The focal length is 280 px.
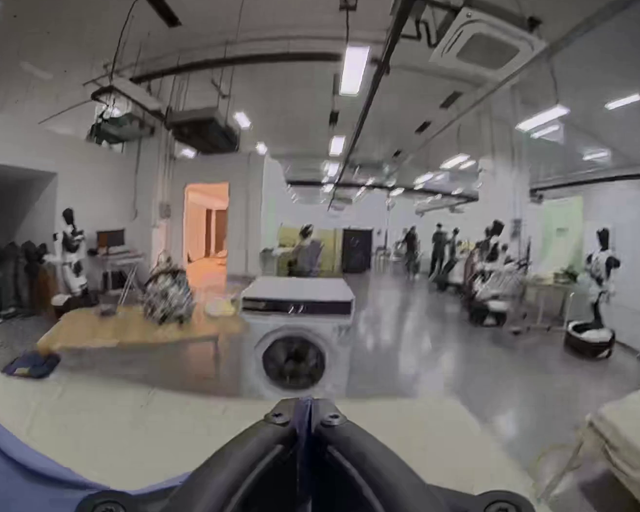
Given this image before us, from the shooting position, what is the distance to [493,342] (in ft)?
10.11

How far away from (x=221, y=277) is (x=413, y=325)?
458.9cm

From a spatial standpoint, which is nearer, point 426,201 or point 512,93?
point 512,93

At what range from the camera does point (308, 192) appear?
25.902ft

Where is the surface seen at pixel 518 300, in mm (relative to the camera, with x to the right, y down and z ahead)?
(3568, 708, 4110)

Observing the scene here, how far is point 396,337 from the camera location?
3.36m

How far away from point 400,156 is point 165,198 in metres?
6.59

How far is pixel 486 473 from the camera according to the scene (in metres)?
0.50

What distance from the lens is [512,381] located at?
6.841 ft

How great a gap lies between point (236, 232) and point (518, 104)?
7760 millimetres

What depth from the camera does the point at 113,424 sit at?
1.967 feet

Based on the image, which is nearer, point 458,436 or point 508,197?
point 458,436

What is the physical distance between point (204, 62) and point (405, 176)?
20.405 feet

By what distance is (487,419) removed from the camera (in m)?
1.59

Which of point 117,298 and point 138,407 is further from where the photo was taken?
point 117,298

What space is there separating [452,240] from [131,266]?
23.512 ft

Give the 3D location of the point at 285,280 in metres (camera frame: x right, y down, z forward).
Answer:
(-0.235, 0.168, 1.892)

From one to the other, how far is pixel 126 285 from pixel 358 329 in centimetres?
428.7

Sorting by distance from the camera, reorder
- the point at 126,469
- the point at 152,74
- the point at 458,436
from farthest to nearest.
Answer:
the point at 152,74 > the point at 458,436 > the point at 126,469

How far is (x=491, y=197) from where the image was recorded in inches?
220.57

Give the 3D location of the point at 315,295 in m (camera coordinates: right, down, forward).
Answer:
(-0.023, 0.211, 1.462)

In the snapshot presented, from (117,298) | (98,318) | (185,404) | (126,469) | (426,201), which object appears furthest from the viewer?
(426,201)

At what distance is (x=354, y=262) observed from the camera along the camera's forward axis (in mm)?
7775
